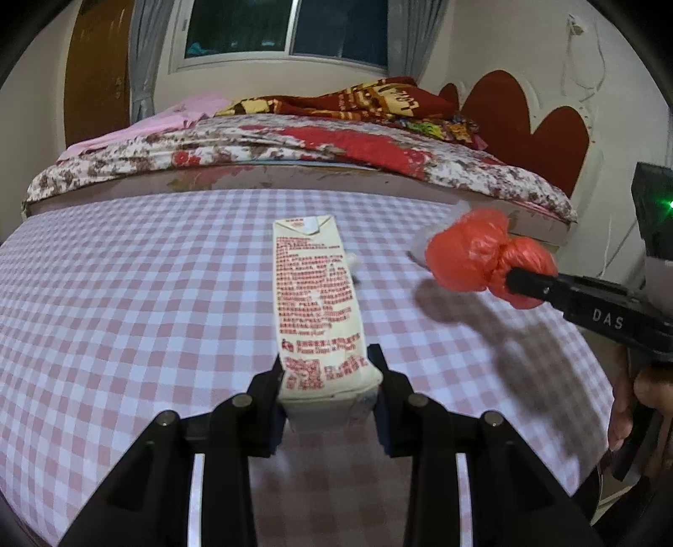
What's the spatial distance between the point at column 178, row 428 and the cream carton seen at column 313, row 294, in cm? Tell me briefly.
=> Roughly 7.3 cm in a straight line.
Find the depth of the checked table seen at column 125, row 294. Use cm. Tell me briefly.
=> I'd estimate 20.2 cm.
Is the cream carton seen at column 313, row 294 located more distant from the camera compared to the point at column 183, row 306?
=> no
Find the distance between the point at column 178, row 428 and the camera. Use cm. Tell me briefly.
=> Estimated at 5.9 cm.
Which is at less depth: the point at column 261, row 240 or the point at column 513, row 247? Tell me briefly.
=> The point at column 513, row 247 sits closer.
